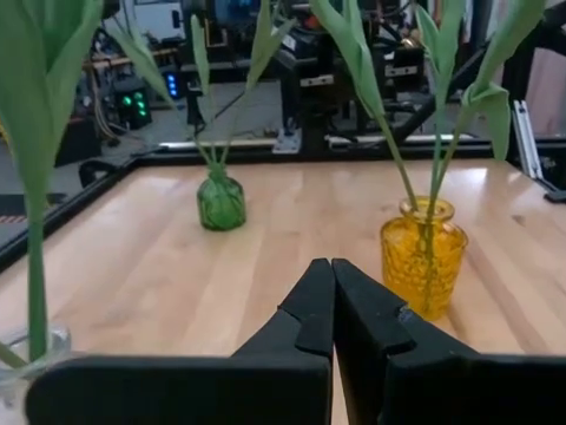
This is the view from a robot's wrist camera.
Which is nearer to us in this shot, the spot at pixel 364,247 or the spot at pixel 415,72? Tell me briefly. Going with the spot at pixel 364,247.
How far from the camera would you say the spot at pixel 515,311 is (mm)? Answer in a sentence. Its depth is about 341 mm.
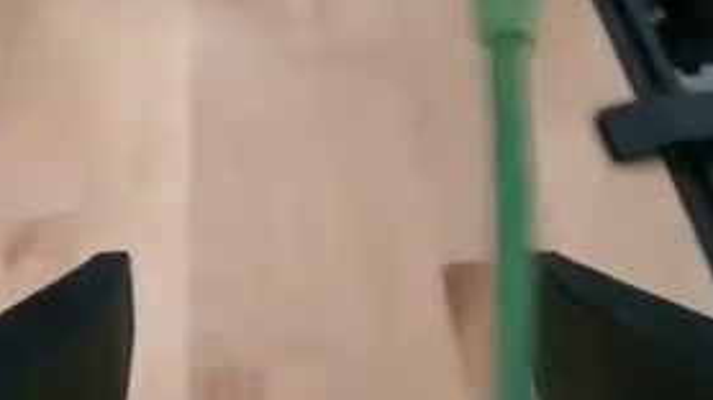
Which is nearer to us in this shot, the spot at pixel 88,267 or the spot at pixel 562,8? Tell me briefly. Going with the spot at pixel 88,267.
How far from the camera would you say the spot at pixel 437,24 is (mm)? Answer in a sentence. Its depth is about 390 mm.
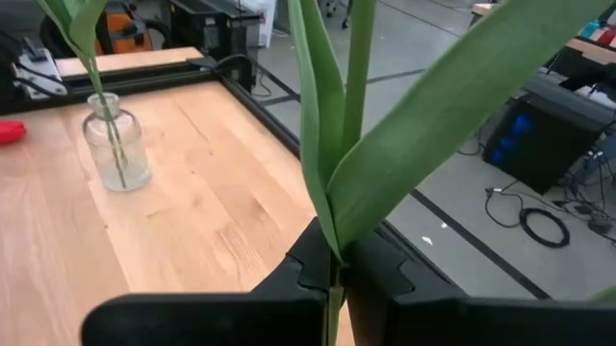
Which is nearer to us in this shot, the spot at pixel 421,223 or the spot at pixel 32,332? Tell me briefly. Going with the spot at pixel 32,332.
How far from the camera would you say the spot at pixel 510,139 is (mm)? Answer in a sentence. Its depth is about 2075 mm.
